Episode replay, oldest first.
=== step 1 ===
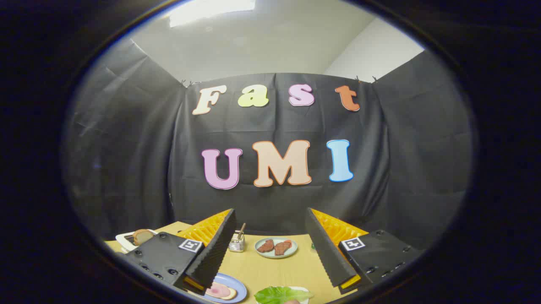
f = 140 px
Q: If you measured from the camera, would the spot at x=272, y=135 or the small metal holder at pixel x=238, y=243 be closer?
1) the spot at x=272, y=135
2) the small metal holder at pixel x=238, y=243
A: 2) the small metal holder at pixel x=238, y=243
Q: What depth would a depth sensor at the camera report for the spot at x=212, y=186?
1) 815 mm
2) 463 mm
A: 1) 815 mm
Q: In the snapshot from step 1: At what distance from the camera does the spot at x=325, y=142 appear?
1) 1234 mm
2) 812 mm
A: 2) 812 mm
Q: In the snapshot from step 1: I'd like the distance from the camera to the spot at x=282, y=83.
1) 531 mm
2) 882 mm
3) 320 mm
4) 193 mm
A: 2) 882 mm
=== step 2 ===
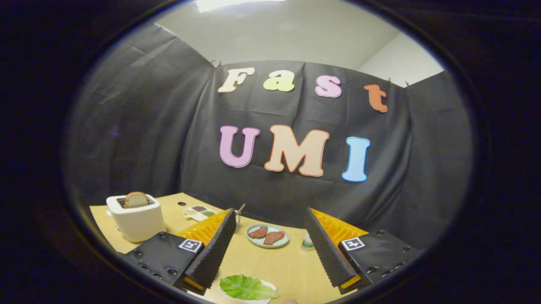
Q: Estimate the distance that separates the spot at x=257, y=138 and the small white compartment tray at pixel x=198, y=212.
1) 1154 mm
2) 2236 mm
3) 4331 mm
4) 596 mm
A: 4) 596 mm
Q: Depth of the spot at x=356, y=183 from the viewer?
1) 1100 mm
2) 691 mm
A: 2) 691 mm
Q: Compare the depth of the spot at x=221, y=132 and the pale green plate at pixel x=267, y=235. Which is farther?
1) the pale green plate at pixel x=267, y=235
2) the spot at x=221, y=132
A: 2) the spot at x=221, y=132
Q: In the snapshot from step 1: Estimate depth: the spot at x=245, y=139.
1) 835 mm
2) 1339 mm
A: 1) 835 mm
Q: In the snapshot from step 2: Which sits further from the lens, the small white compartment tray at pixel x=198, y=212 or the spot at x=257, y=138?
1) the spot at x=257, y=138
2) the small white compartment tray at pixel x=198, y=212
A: 1) the spot at x=257, y=138
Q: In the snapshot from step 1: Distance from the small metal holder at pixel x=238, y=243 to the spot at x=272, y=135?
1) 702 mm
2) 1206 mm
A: 1) 702 mm
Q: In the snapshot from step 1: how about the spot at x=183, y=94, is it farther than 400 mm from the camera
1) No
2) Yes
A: 2) Yes
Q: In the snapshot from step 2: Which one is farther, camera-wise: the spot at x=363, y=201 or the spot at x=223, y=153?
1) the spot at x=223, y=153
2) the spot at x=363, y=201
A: 1) the spot at x=223, y=153
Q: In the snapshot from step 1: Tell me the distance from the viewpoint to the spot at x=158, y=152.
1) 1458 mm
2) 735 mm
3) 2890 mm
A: 2) 735 mm
